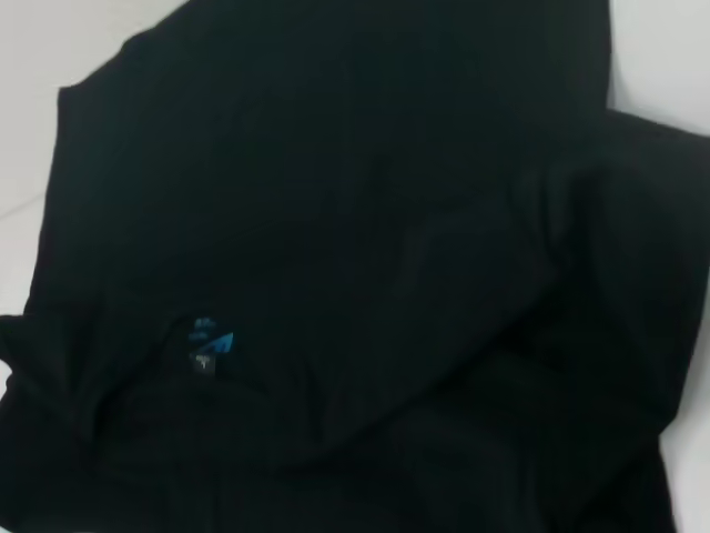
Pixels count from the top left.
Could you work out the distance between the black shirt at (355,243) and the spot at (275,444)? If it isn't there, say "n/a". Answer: about 117 millimeters
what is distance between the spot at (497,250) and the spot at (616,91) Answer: about 85 millimeters
